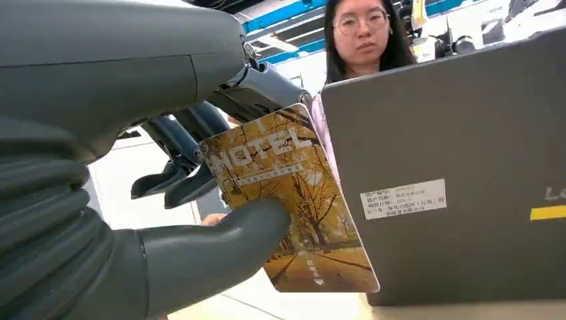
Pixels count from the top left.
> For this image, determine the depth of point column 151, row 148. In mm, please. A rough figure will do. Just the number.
628
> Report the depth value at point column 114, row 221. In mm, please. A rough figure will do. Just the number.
544
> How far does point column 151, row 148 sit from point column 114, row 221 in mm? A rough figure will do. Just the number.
169
